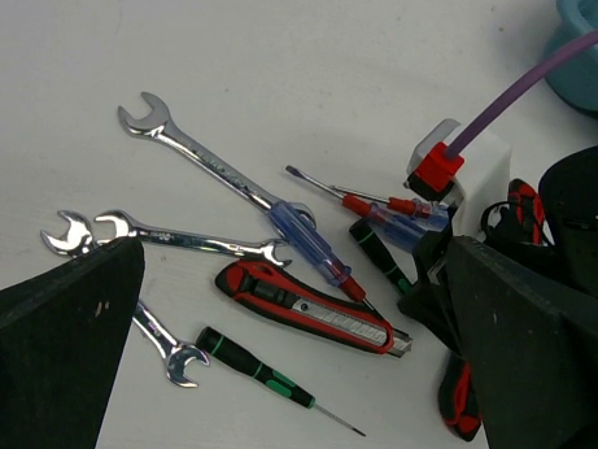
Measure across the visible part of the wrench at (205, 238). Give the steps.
True size ≈ 13.5 cm
Endpoints: (95, 219), (273, 251)
Apparent size = √((273 - 95)² + (251 - 219)²) = 181 px
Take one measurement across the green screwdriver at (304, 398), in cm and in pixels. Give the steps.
True size ≈ 14.7 cm
Endpoints: (200, 334), (364, 436)
Apparent size = √((364 - 200)² + (436 - 334)²) = 193 px
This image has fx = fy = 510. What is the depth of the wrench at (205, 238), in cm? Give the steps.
Depth = focal length × true size / apparent size = 510 × 13.5 / 181 = 38.0 cm
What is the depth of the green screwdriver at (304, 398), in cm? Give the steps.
Depth = focal length × true size / apparent size = 510 × 14.7 / 193 = 38.8 cm
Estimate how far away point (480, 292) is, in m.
0.121
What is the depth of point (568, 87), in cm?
53.1
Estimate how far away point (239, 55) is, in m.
0.450
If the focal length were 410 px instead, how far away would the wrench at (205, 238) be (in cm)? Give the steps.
Depth = focal length × true size / apparent size = 410 × 13.5 / 181 = 30.6 cm
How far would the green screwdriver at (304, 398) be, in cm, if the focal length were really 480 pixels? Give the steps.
Depth = focal length × true size / apparent size = 480 × 14.7 / 193 = 36.6 cm
